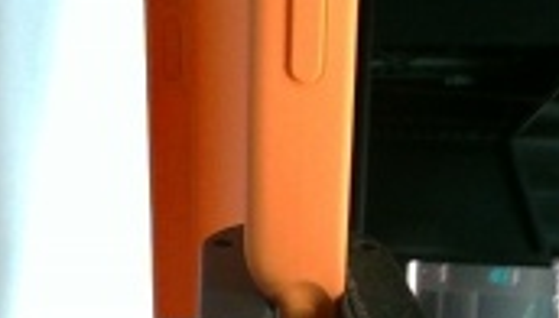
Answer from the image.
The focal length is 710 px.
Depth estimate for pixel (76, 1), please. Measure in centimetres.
25.5cm
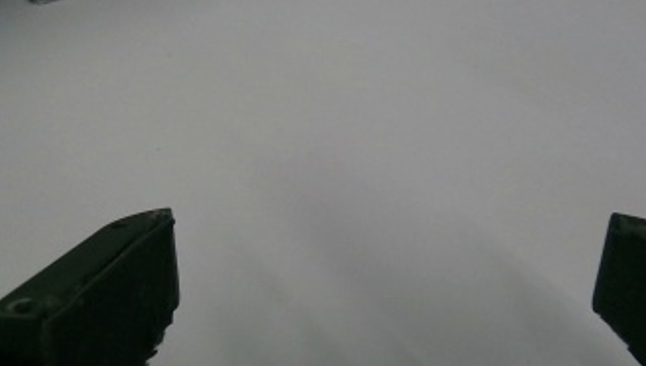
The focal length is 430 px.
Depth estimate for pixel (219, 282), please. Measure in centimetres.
15.0cm
